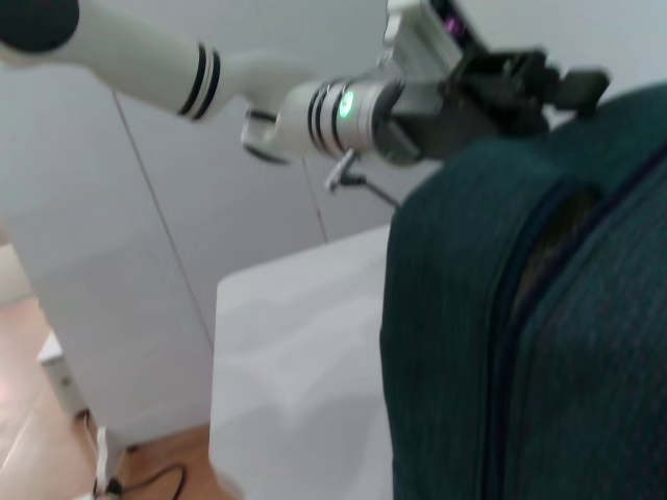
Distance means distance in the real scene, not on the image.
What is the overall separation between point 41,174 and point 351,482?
1.468 metres

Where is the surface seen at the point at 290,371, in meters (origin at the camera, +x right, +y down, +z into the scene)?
(-0.044, 0.104, 0.550)

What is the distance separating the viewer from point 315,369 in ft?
1.786

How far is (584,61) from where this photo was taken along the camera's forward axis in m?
0.901

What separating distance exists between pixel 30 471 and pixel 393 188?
5.016 ft

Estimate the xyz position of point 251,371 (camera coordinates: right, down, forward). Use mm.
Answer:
(-79, 107, 565)

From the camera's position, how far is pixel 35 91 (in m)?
1.512

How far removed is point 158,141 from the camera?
1.563 metres

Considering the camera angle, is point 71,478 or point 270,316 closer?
point 270,316

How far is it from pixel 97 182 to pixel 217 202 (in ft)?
0.990

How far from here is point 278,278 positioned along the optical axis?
75.8 centimetres

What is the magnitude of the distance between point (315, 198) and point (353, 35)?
0.425m

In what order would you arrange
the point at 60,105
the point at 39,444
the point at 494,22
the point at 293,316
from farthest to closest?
the point at 39,444, the point at 60,105, the point at 494,22, the point at 293,316

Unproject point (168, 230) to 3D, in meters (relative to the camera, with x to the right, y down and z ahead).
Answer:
(-0.455, -0.056, 1.674)

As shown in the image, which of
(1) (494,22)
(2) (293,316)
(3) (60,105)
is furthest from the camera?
(3) (60,105)

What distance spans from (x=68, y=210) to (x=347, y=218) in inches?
28.55

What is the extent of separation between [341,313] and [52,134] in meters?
1.213

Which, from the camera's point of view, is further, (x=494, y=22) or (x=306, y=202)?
(x=306, y=202)

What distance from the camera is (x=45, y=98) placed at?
152.0 cm

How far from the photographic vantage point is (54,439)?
222.9 cm

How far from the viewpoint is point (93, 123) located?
1544 mm

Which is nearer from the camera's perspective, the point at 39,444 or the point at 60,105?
the point at 60,105

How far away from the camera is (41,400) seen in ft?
8.234
